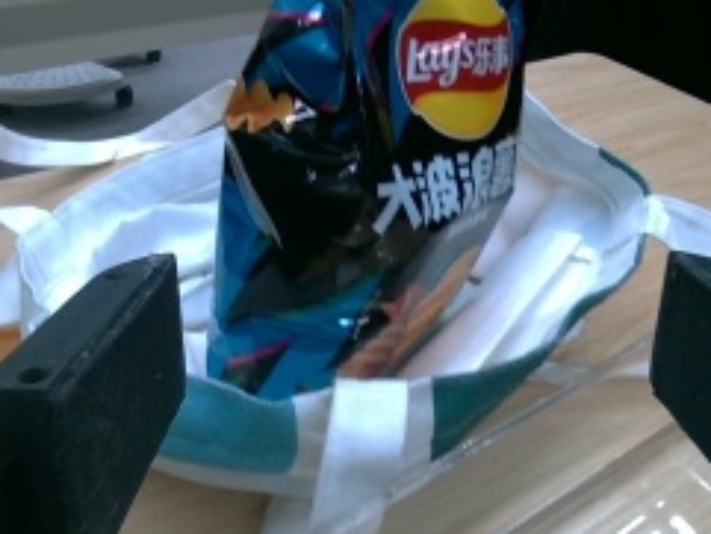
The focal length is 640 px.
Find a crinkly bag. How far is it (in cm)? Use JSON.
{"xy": [376, 104], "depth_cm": 20.8}
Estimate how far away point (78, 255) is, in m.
0.313
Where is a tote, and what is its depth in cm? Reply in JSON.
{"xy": [317, 449], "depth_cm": 20.6}
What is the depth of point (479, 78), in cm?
22.8
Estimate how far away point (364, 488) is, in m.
0.193
